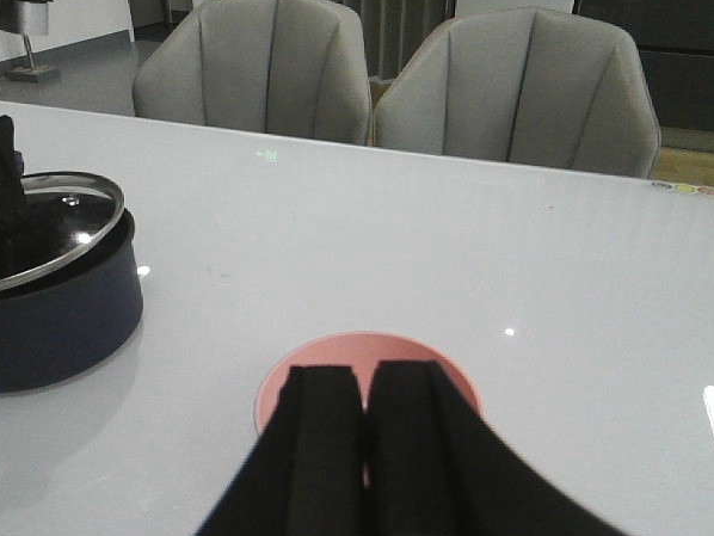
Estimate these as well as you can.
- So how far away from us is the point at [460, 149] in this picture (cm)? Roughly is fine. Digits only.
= 111
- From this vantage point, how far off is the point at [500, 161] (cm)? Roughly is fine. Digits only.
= 112
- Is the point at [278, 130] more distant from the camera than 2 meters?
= No.
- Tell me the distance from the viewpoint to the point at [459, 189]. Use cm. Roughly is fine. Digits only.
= 77
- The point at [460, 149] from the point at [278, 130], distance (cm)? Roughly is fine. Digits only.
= 38
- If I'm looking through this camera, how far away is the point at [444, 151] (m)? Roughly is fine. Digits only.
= 1.11
